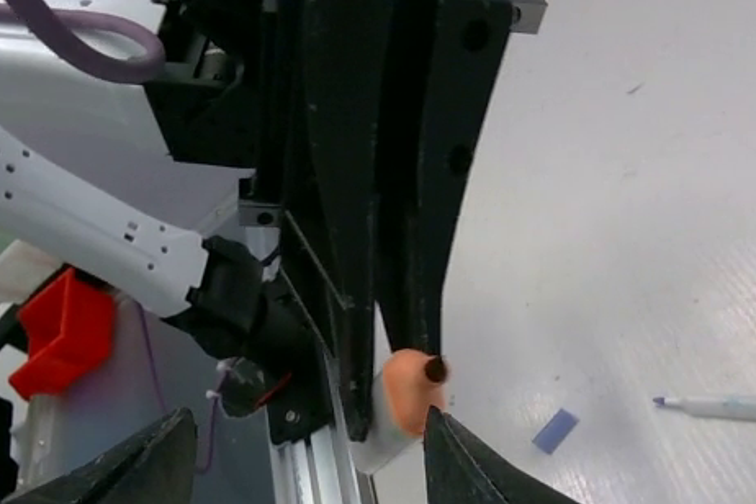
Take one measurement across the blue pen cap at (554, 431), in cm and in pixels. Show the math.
Real size ≈ 3.2 cm
Edge pixels: (539, 449), (570, 414)
Size in the image = √((570 - 539)² + (449 - 414)²) = 47 px
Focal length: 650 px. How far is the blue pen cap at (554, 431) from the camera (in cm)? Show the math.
Distance = focal length · real size / size in the image = 650 · 3.2 / 47 = 44.3 cm
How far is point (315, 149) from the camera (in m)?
0.174
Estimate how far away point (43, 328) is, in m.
0.956
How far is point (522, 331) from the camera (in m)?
0.483
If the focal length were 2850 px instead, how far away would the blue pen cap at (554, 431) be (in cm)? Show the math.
Distance = focal length · real size / size in the image = 2850 · 3.2 / 47 = 194.0 cm
